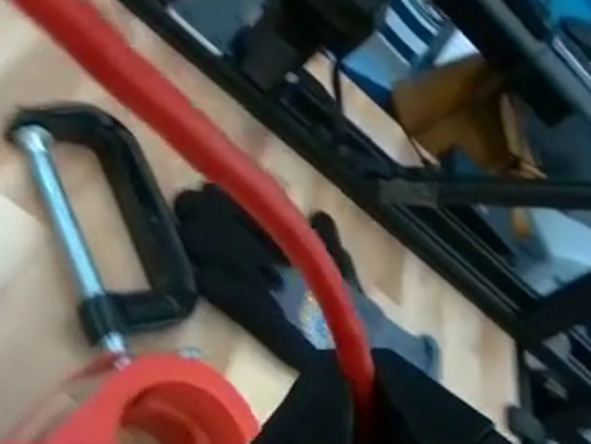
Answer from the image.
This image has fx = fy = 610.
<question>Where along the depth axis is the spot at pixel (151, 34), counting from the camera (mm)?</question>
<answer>491 millimetres.</answer>
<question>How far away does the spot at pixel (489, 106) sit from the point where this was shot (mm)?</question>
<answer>1278 millimetres.</answer>
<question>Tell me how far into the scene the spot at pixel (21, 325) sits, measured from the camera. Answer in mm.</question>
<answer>290 millimetres.</answer>
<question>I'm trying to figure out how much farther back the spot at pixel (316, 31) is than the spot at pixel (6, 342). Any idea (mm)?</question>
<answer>193 millimetres.</answer>
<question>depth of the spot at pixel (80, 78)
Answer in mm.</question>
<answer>413 millimetres.</answer>
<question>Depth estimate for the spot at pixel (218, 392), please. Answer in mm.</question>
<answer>272 millimetres.</answer>
